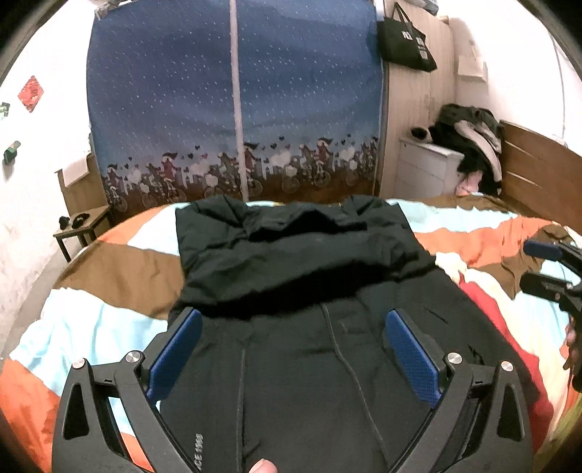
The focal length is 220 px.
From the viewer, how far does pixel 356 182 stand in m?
1.21

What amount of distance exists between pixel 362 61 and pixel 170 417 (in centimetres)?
140.4

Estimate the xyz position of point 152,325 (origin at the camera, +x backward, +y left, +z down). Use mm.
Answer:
(-288, 223, 127)

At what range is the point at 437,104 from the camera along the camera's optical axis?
3.467ft

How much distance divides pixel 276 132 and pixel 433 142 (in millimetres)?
901

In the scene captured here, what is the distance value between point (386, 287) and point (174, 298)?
1.195 feet

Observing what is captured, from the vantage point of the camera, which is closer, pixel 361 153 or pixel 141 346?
pixel 141 346

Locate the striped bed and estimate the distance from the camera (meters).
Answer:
(109,266), 0.329 meters

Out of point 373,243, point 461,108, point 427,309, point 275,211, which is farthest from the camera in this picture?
point 461,108

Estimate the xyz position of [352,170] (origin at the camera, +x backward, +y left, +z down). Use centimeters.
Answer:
(-115.1, -33.0, -41.4)

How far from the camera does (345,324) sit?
29.9 cm

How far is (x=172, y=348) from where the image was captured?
0.244ft

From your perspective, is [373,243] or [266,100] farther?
[266,100]

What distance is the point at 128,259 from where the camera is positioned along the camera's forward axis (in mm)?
355

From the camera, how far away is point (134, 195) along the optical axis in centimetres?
90.0

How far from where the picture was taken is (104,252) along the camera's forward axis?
0.34 metres

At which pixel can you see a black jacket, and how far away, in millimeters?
[298,262], 336 millimeters

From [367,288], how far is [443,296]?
0.15 metres

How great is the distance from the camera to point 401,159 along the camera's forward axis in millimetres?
1206
